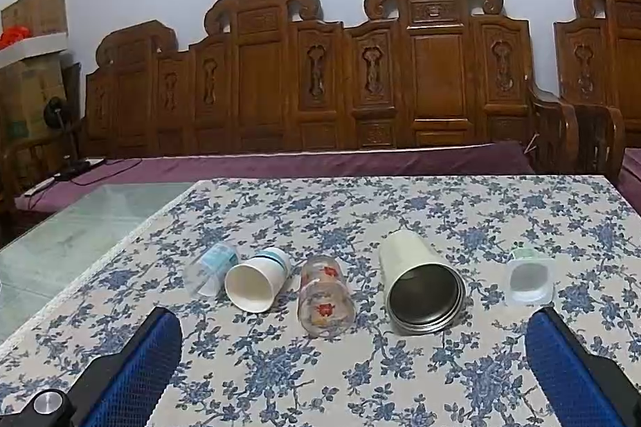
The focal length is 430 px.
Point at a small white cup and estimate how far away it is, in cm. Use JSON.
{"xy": [253, 282], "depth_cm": 52.6}
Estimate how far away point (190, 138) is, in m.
1.790
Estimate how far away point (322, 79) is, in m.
1.613
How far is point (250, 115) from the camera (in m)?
1.706
